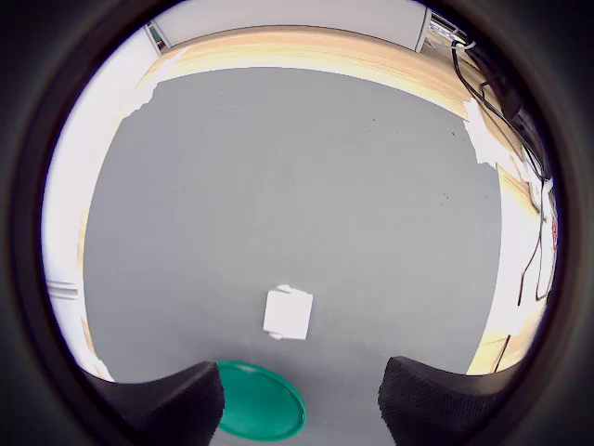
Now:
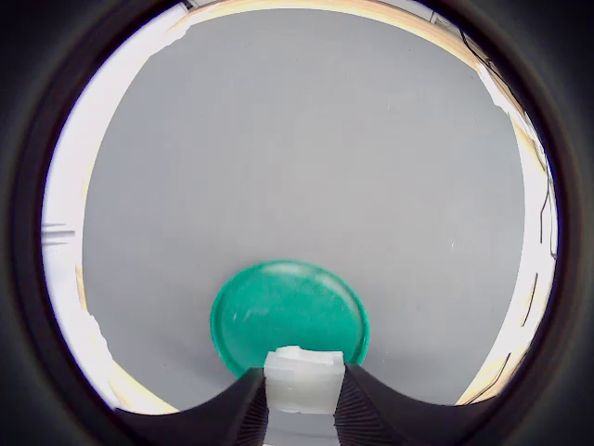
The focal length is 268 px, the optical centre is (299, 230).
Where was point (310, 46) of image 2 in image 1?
[258, 143]
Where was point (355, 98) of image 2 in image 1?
[295, 216]
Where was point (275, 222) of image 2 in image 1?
[227, 333]
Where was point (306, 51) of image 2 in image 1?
[253, 151]
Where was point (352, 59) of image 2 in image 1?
[299, 159]
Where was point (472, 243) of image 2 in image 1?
[411, 343]
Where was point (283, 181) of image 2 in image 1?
[231, 302]
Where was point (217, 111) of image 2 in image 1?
[175, 225]
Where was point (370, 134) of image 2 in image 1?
[307, 258]
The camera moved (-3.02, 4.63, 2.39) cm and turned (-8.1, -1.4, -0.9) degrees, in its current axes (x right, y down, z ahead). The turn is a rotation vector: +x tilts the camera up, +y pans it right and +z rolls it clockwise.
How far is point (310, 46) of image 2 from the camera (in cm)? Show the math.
Match in image 1: (258, 143)
Lens distortion: too large to triangulate
Estimated depth ≈ 13.3 cm
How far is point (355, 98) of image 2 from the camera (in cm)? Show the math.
Match in image 1: (295, 216)
Lens distortion: too large to triangulate
Estimated depth ≈ 13.0 cm
